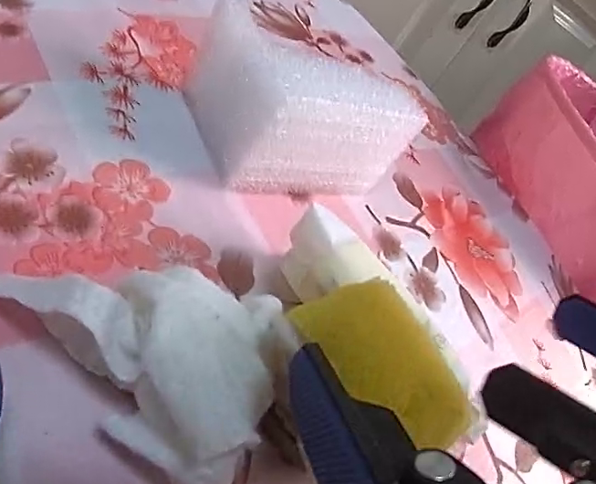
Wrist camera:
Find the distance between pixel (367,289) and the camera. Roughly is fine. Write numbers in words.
fourteen centimetres

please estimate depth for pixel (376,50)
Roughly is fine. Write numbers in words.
forty centimetres

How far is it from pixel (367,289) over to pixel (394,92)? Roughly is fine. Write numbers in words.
thirteen centimetres

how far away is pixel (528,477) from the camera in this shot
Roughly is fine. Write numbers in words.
twenty-three centimetres

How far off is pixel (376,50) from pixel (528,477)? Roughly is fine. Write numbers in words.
thirty-one centimetres

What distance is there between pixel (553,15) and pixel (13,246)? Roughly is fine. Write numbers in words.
eighty-one centimetres

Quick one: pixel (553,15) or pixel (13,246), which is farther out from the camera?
pixel (553,15)

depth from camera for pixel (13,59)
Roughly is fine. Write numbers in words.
twenty-one centimetres

